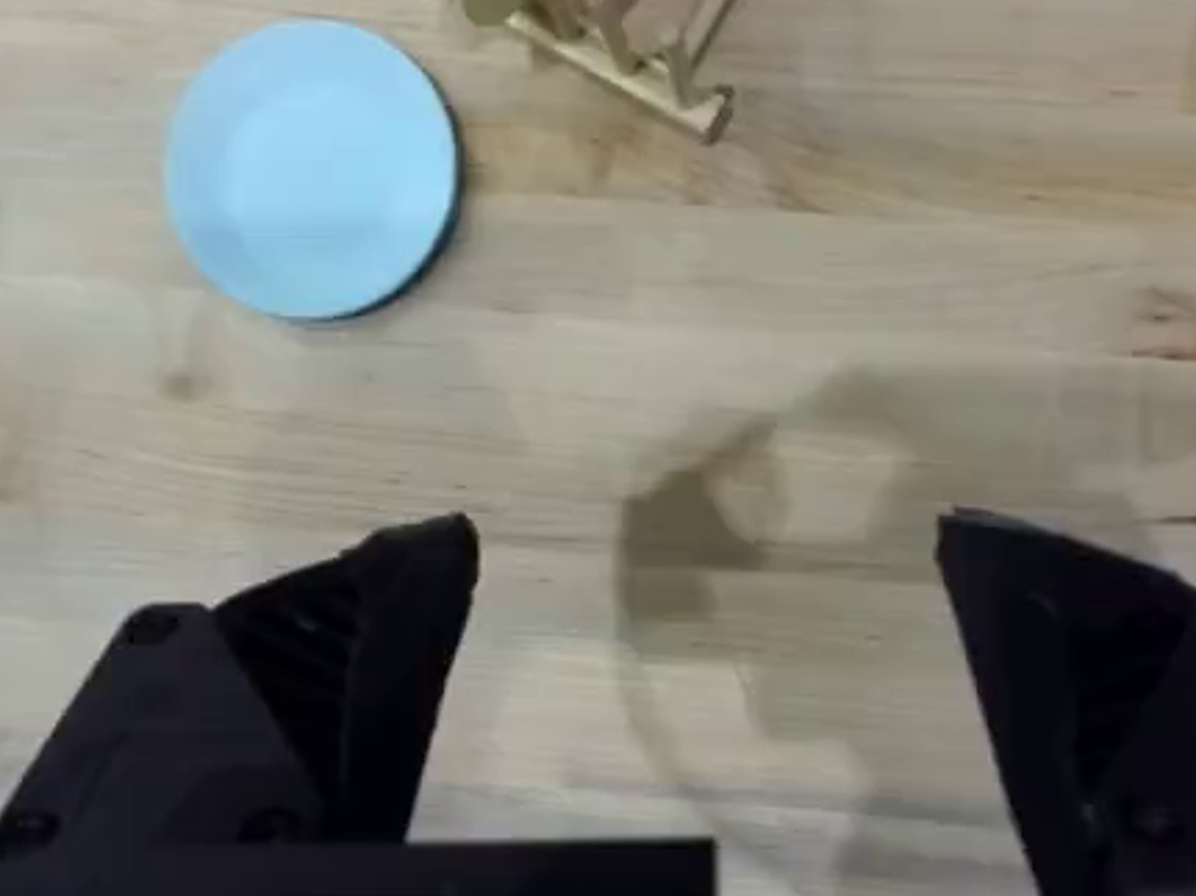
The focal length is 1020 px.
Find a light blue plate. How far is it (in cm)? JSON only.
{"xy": [314, 151], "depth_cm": 39.2}
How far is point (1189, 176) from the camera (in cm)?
37.3
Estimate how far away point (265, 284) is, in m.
0.390
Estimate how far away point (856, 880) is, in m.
0.382
